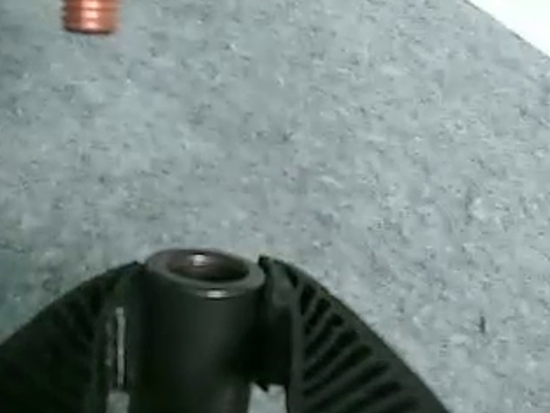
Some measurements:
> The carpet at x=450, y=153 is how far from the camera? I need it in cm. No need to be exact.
Around 33 cm.
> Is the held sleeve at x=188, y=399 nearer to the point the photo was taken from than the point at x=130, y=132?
Yes.
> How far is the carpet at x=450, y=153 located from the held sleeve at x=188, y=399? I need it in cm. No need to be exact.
Around 24 cm.
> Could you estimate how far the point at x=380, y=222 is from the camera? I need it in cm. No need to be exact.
Around 29 cm.
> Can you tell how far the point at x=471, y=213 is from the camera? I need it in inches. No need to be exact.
Around 12 in.
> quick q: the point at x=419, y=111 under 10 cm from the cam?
No.
